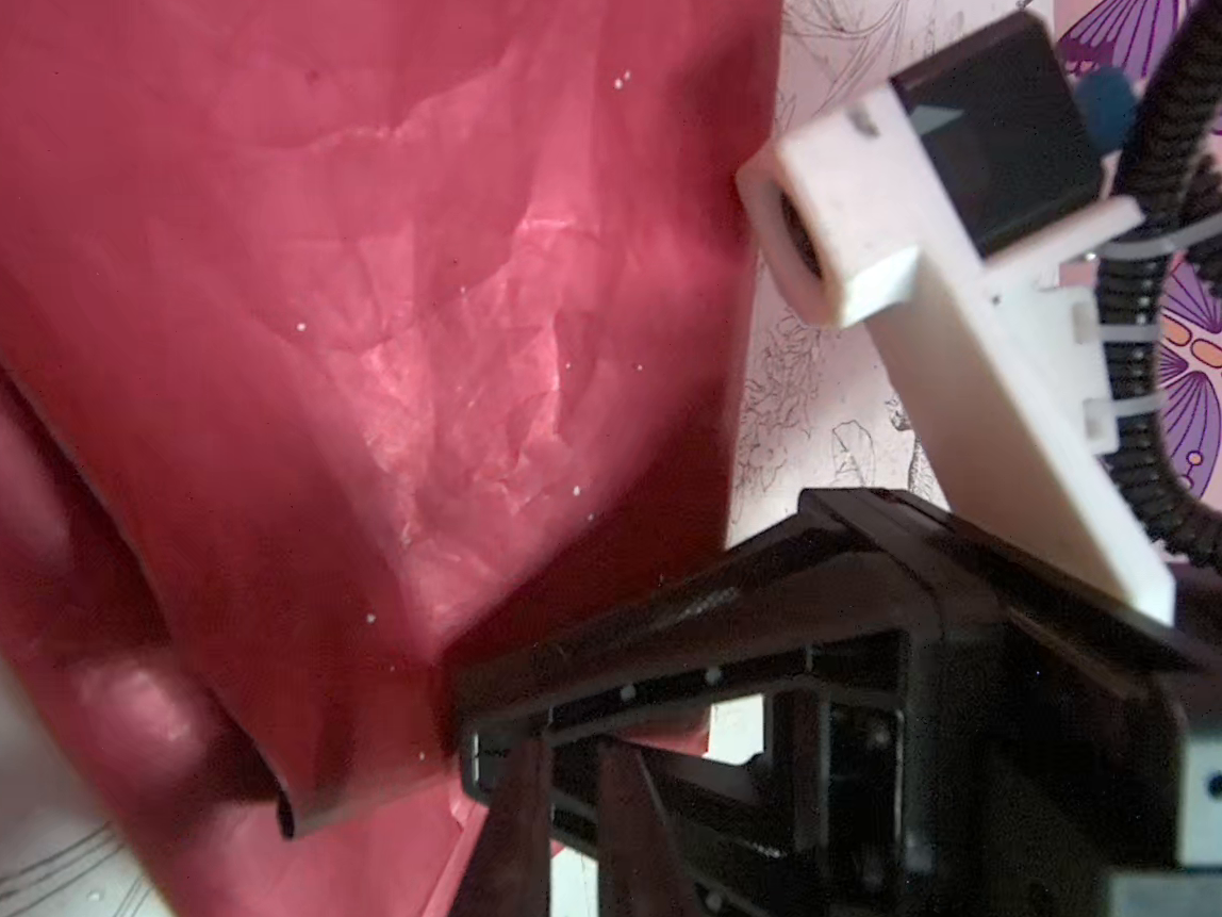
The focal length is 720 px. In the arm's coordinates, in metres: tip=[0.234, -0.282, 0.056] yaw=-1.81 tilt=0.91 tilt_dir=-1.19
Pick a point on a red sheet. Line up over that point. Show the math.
Red sheet: at (214, 100)
Where the gripper would land: (385, 693)
Offset right in the image ≈ -0.034 m
Offset up in the image ≈ 0.082 m
Image right, in the arm's axes = (cos(yaw), sin(yaw)) = (cos(-1.81), sin(-1.81)) = (-0.237, -0.972)
Image up, in the arm's axes = (-sin(yaw), cos(yaw)) = (0.972, -0.237)
Move = offset right · image right + offset up · image up = -0.034 · (-0.237, -0.972) + 0.082 · (0.972, -0.237) = (0.088, 0.014) m
Goal = tip + move = (0.234, -0.282) + (0.088, 0.014) = (0.322, -0.268) m
Distance to move = √(0.088² + 0.014²) = 0.089 m
Lined up before the move (within 0.02 m)? 0.089 ≥ 0.02, so no
